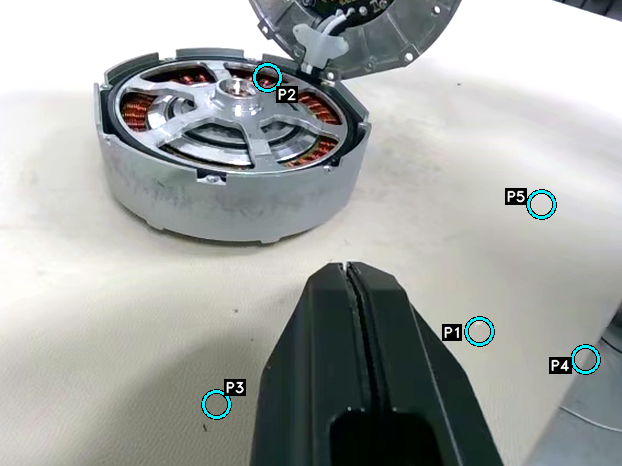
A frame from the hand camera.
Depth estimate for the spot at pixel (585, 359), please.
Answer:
12.5 centimetres
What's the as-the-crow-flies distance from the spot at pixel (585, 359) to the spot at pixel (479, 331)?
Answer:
3.4 centimetres
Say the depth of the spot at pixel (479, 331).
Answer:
12.4 centimetres
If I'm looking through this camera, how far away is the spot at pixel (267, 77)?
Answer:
17.1 centimetres
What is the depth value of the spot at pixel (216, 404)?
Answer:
9.5 centimetres
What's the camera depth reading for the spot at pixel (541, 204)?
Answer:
18.3 centimetres
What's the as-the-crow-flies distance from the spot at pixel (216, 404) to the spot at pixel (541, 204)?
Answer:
15.7 centimetres
